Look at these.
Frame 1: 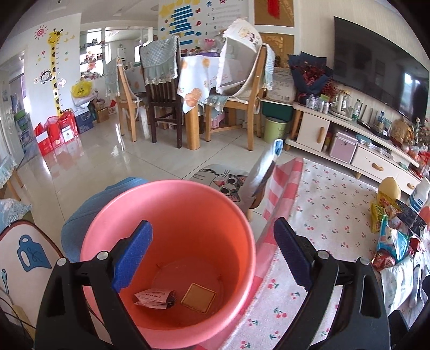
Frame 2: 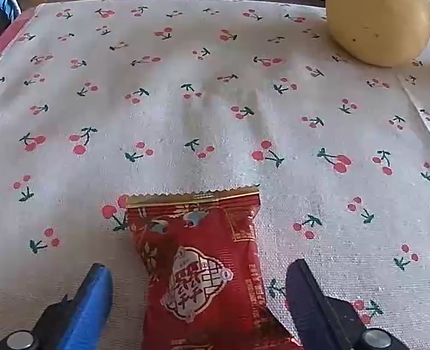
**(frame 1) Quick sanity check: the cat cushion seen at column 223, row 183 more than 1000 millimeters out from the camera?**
no

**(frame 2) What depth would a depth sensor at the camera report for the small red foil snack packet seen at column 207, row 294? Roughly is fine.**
105 millimeters, roughly.

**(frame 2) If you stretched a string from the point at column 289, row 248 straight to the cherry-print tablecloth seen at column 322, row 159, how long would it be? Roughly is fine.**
approx 55 millimeters

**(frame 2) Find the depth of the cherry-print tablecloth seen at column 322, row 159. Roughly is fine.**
175 millimeters.

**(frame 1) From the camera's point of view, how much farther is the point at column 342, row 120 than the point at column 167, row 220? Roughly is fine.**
I'd say 703 millimeters.

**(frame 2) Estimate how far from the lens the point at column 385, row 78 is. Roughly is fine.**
About 227 millimeters.

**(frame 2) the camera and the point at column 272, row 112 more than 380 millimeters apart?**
no

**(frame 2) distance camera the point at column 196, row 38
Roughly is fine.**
Roughly 240 millimeters.

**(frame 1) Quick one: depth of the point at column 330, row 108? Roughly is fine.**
Estimated at 1067 millimeters.

